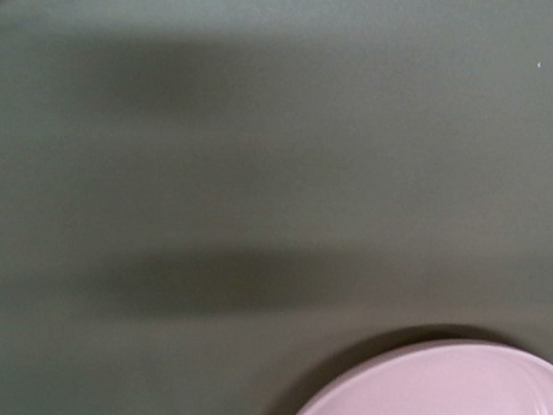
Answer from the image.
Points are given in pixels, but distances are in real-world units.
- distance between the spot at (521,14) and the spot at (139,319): 22.2 cm
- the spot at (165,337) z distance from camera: 27.1 cm
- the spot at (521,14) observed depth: 23.5 cm
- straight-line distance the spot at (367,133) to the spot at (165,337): 13.8 cm
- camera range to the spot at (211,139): 23.9 cm
